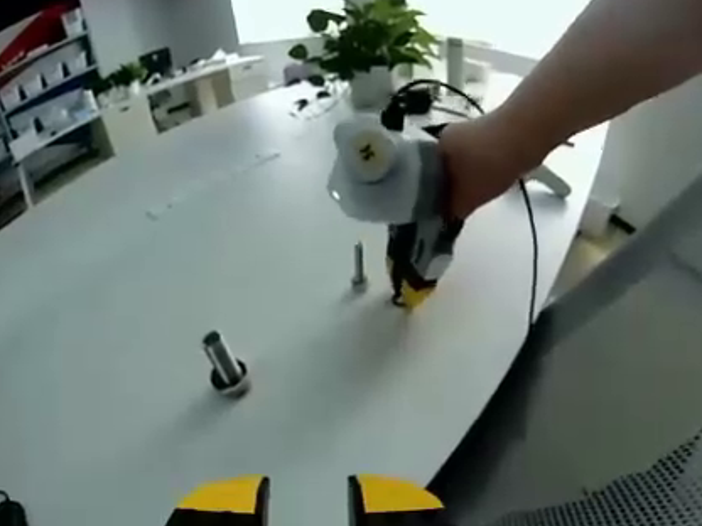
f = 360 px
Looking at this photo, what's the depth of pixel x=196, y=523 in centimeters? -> roughly 6.6 cm
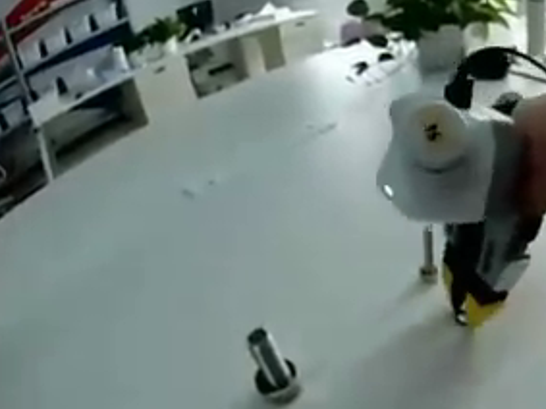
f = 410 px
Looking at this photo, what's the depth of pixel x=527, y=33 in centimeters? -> roughly 99.3 cm
